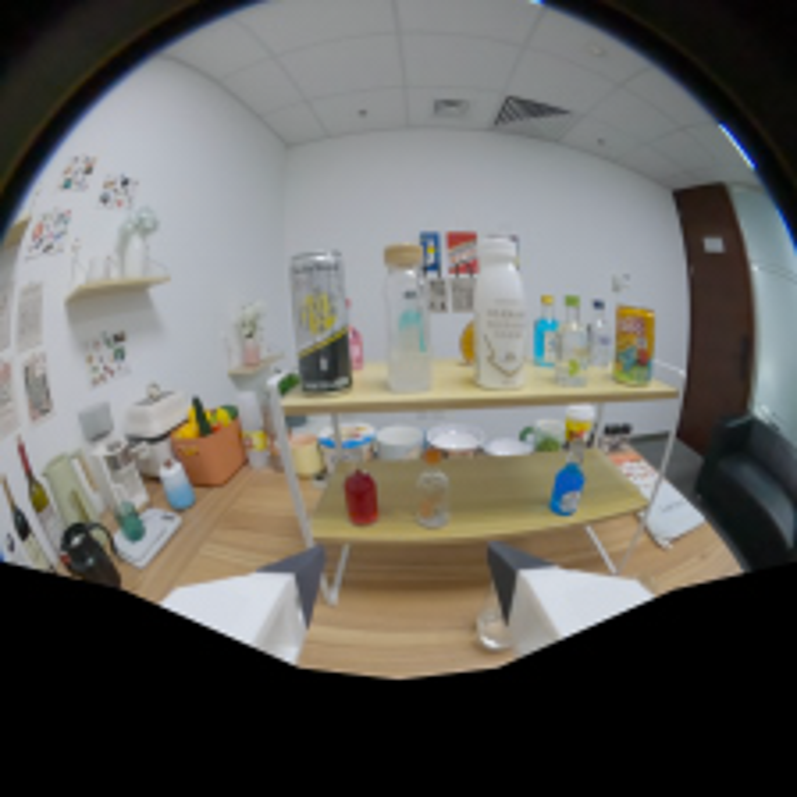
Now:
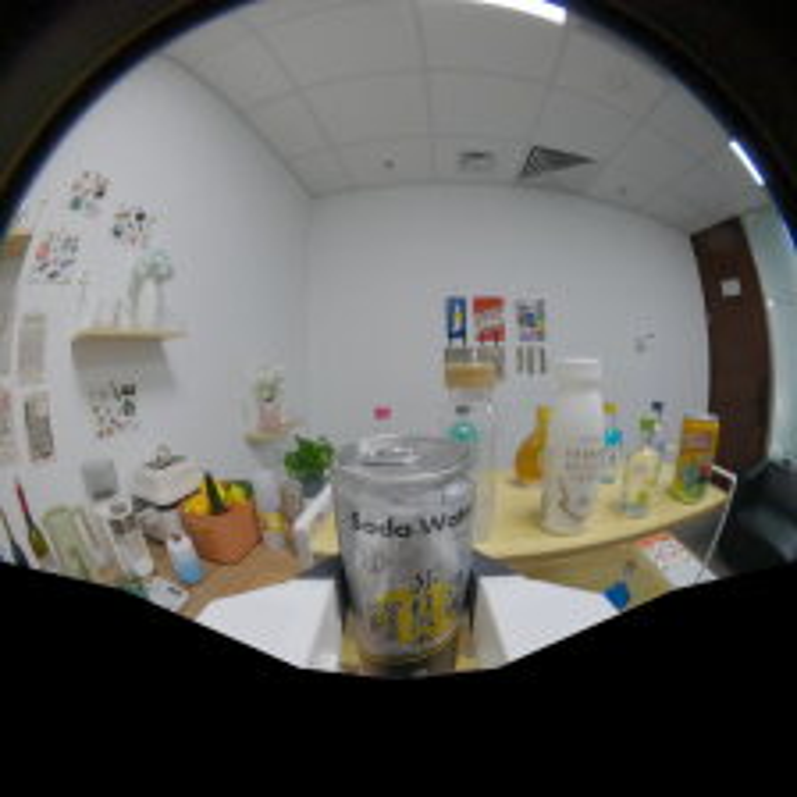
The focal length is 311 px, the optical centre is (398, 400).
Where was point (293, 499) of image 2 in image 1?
[274, 414]
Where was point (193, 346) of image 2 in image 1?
[177, 291]
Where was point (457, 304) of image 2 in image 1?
[430, 239]
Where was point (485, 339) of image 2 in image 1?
[460, 272]
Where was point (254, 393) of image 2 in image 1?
[235, 331]
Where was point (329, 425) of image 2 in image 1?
hidden
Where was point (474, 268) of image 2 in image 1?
[448, 205]
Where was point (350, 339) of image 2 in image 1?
hidden
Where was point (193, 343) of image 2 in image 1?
[177, 288]
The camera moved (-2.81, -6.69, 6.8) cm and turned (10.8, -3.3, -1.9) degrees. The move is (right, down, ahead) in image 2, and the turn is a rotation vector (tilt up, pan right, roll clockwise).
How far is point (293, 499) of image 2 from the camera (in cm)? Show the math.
Match in image 1: (274, 414)
Lens distortion: too large to triangulate
Estimated depth ≈ 68.2 cm
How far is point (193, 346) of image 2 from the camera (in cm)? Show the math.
Match in image 1: (177, 291)
Lens distortion: too large to triangulate
Estimated depth ≈ 97.1 cm
